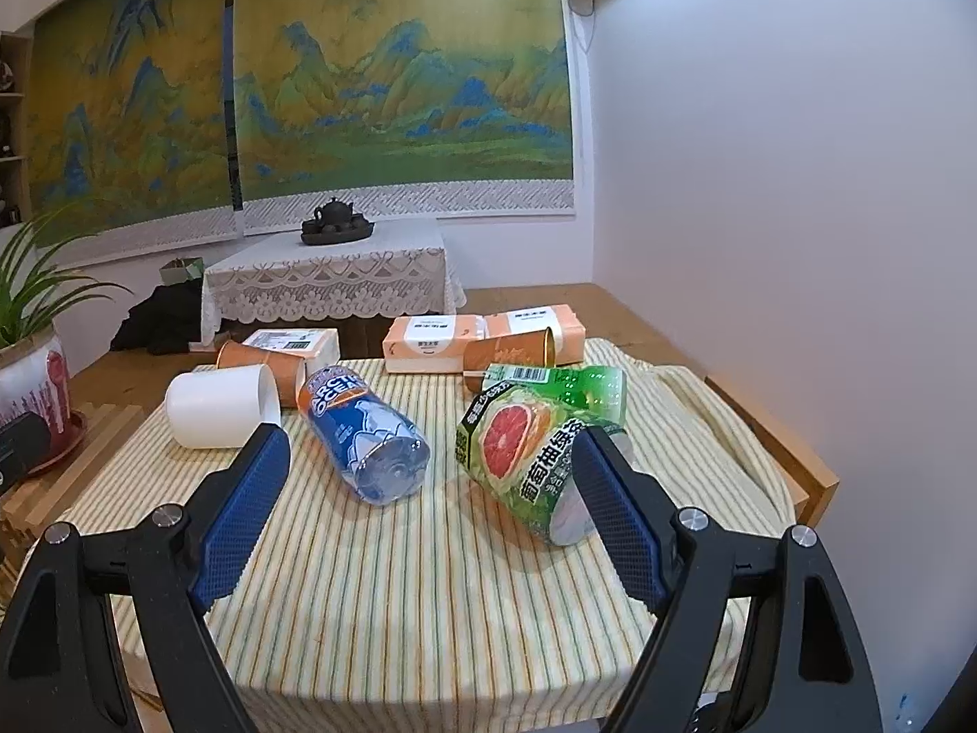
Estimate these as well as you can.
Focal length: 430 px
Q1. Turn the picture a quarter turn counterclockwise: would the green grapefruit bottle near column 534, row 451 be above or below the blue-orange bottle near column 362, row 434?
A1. Above

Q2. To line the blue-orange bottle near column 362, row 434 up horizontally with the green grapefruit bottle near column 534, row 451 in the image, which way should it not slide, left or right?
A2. Left

